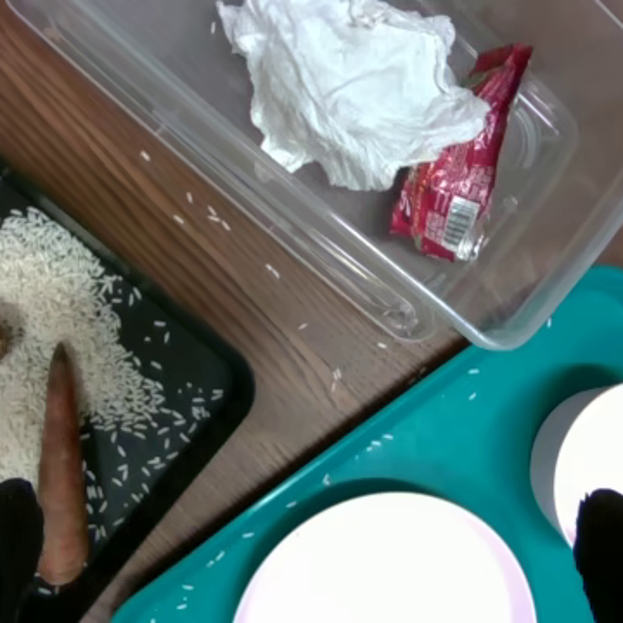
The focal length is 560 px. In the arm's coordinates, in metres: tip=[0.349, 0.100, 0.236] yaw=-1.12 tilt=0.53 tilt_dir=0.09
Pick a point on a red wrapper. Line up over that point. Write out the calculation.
Red wrapper: pixel (438, 215)
Where the gripper would land: (227, 384)
Error right in the image ≈ 0.121 m
Error up in the image ≈ 0.101 m
Image right, in the arm's axes = (cos(yaw), sin(yaw)) = (cos(-1.12), sin(-1.12)) = (0.436, -0.900)
Image up, in the arm's axes = (-sin(yaw), cos(yaw)) = (0.900, 0.436)
Move = error right * image right + error up * image up = 0.121 * (0.436, -0.900) + 0.101 * (0.900, 0.436) = (0.144, -0.065) m
Goal = tip + move = (0.349, 0.100) + (0.144, -0.065) = (0.493, 0.035) m
Distance to move = sqrt(0.144^2 + (-0.065)^2) = 0.158 m
Already lined up (within 0.02 m)? 0.158 >= 0.02, so no
